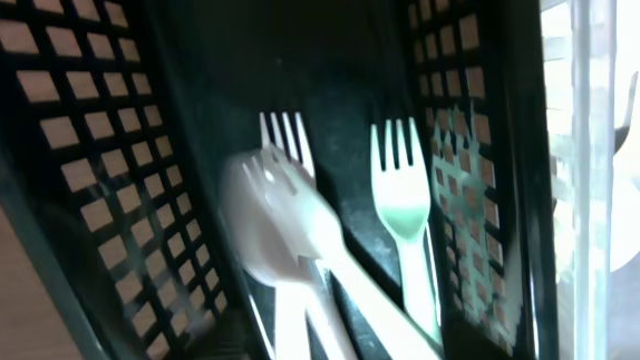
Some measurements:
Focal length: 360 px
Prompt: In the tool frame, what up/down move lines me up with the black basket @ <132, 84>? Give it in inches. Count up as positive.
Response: 2.1

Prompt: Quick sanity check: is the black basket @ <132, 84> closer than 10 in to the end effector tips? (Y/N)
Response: Y

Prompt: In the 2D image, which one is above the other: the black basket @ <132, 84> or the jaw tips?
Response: the black basket @ <132, 84>

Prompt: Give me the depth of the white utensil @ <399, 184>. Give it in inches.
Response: 6.5

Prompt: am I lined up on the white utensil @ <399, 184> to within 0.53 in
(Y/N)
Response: N

